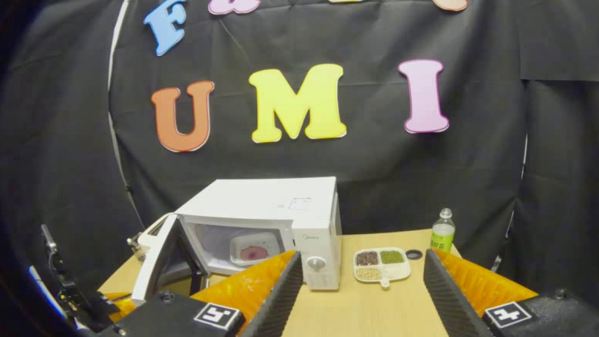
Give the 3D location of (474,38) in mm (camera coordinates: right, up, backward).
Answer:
(588, 533, -585)

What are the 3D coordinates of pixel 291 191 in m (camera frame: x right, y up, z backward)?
(-0.023, -0.071, -0.670)

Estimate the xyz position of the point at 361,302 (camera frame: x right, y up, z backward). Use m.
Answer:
(0.133, -0.381, -0.513)

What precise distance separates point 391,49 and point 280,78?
40.6 cm

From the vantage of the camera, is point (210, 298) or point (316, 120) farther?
point (316, 120)

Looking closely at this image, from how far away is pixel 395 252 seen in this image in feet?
2.192

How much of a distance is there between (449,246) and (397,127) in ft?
1.557

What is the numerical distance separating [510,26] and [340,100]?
2.538 ft

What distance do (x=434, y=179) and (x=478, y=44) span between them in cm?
60.9

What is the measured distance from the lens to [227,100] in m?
0.869

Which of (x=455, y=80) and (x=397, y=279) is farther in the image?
(x=455, y=80)

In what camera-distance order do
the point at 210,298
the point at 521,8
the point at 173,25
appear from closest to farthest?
the point at 210,298 < the point at 521,8 < the point at 173,25

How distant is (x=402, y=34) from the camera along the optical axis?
670 mm

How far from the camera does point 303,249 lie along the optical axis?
51.7cm

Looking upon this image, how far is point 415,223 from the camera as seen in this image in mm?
869

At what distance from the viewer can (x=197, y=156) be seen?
931 millimetres

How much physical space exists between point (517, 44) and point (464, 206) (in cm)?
78.6

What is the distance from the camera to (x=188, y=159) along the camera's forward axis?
3.030 ft

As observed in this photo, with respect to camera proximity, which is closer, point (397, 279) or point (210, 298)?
point (210, 298)

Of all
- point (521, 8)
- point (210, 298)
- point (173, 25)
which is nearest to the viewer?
point (210, 298)

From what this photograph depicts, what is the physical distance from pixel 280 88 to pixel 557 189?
109.6 cm

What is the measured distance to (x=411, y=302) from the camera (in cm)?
47.2

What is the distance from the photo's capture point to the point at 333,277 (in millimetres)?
539
